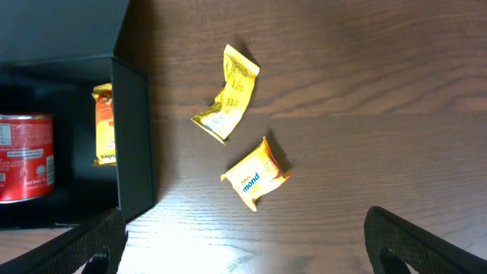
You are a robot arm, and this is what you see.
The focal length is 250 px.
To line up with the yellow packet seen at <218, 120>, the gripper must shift left.
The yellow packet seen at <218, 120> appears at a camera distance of thirty centimetres.
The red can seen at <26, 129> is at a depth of twenty-nine centimetres.
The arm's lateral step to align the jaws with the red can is twenty-five centimetres left.
